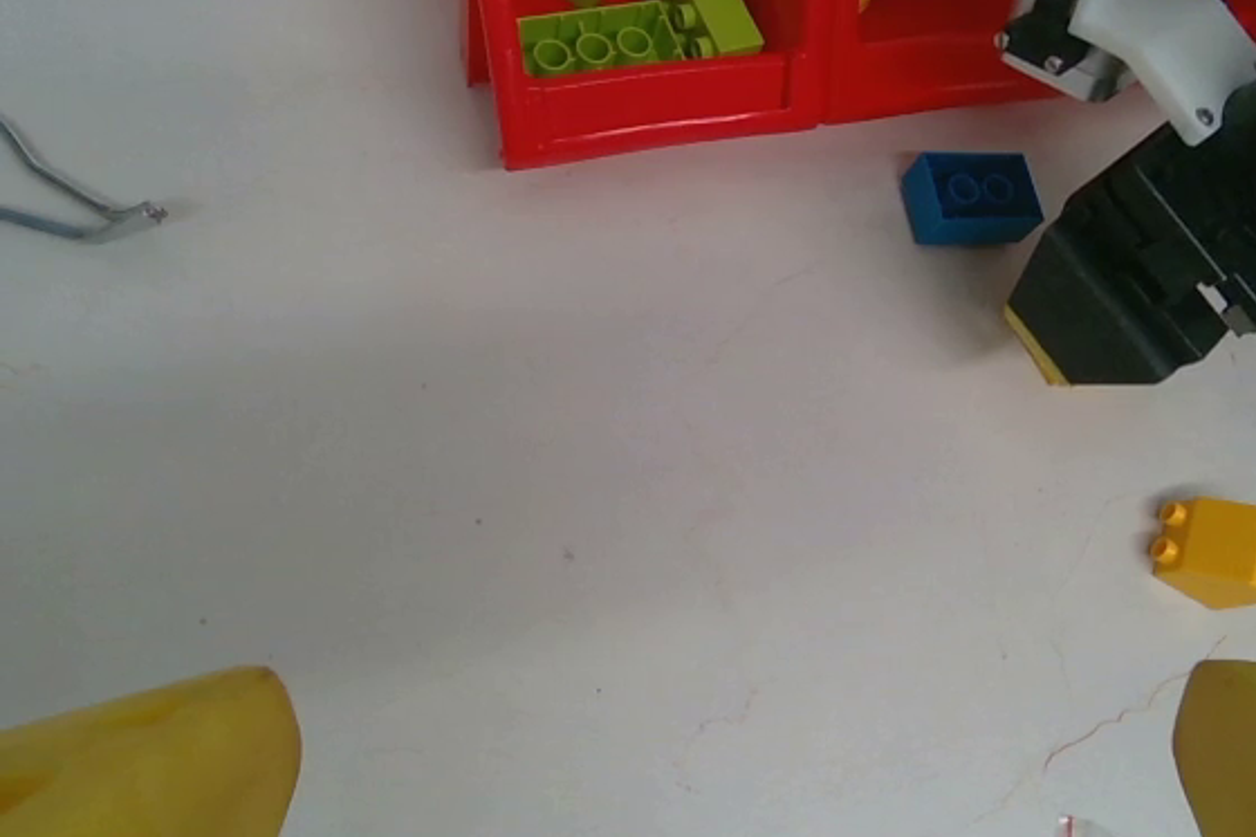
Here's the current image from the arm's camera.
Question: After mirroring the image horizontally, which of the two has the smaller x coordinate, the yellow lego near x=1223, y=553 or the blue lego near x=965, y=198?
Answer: the yellow lego

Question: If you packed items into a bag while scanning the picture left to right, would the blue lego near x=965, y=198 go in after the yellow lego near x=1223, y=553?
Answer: no

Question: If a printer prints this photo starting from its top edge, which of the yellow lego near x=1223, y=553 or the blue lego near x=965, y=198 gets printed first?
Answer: the blue lego

